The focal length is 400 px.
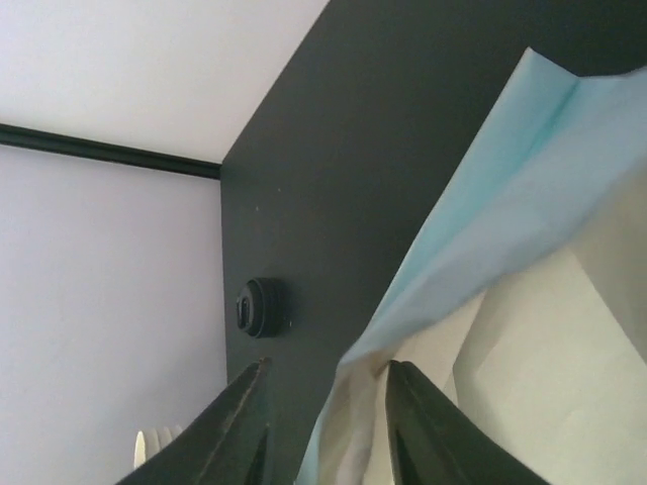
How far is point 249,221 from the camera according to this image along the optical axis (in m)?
0.710

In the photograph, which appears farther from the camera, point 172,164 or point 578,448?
point 172,164

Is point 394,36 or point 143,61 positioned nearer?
point 394,36

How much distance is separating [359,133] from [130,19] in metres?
0.388

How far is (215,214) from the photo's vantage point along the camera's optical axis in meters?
0.926

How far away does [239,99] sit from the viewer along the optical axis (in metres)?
0.740

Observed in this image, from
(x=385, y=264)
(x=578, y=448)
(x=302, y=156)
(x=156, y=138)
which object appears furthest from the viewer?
(x=156, y=138)

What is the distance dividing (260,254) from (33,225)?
0.442 m

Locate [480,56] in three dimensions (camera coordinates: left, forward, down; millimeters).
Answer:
(-127, 310, -148)

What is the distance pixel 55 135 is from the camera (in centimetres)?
77.2

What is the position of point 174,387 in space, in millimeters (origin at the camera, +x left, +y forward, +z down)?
(281, 762, 278)

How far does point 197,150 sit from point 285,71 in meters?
0.338

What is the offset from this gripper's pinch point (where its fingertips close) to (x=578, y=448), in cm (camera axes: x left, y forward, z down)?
(-13.3, 10.9, 7.3)

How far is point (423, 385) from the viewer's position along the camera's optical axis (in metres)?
0.076

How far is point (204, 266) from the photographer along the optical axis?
873 mm

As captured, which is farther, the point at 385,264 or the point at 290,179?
the point at 290,179

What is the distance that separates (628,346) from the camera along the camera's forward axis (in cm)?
20.3

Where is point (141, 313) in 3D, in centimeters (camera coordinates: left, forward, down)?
(35.1, 77.4, 13.7)

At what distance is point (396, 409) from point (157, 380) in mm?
772

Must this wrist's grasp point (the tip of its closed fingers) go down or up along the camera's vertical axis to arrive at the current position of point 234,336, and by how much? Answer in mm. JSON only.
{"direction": "down", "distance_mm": 138}

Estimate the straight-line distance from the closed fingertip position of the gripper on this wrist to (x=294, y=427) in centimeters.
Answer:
46.8

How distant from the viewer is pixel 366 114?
1.424ft

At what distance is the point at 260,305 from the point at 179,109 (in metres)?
0.434

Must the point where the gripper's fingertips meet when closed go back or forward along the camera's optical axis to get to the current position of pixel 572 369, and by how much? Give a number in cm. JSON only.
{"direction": "forward", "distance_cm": 11.3}

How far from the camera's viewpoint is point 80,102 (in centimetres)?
70.2

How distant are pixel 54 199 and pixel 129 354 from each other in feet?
1.093

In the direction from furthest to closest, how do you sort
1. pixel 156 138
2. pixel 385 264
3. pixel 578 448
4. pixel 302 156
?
pixel 156 138, pixel 302 156, pixel 385 264, pixel 578 448
